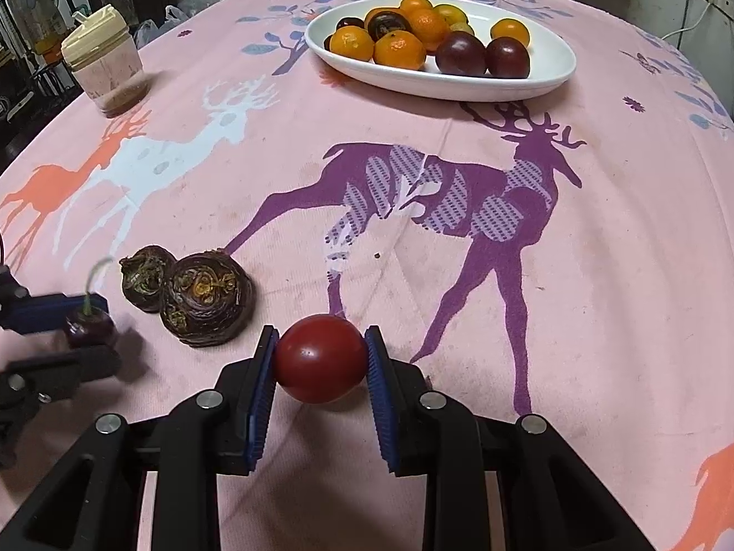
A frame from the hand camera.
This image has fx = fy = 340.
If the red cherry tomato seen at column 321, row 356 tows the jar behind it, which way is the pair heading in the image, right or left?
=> Right
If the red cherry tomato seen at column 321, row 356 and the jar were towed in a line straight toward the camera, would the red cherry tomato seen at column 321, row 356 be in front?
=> Yes
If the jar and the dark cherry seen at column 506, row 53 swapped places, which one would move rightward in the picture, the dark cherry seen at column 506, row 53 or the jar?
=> The jar
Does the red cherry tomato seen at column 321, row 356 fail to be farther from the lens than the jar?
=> Yes
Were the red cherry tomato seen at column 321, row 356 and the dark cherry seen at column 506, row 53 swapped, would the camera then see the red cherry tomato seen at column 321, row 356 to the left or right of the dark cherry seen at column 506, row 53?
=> Right
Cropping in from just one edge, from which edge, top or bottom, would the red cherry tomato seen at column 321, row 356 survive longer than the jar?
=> Top
